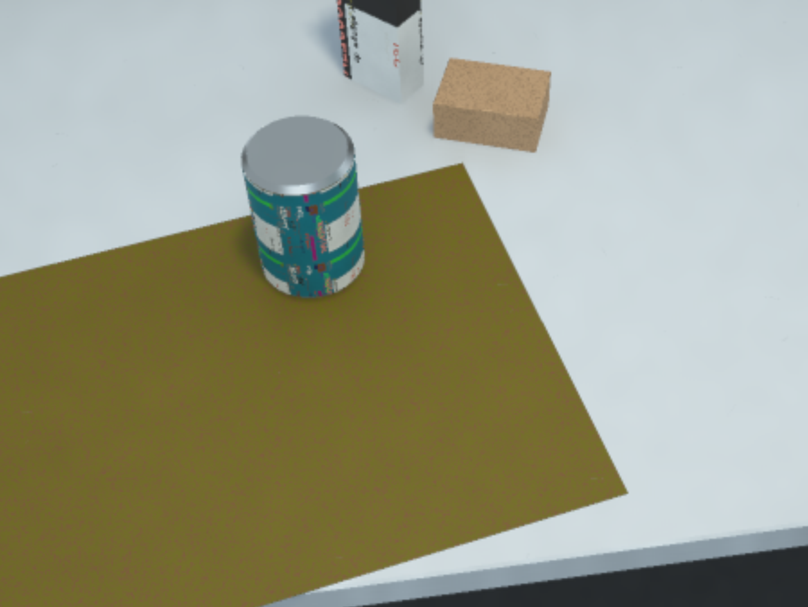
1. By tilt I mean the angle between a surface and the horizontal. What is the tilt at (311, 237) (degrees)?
90
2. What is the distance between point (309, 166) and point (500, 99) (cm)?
20.9
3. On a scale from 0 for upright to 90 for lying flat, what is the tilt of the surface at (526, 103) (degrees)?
90
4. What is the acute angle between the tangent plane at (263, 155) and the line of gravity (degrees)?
90
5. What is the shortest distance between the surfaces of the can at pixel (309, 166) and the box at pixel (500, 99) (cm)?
11.8
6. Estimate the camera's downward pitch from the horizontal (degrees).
51
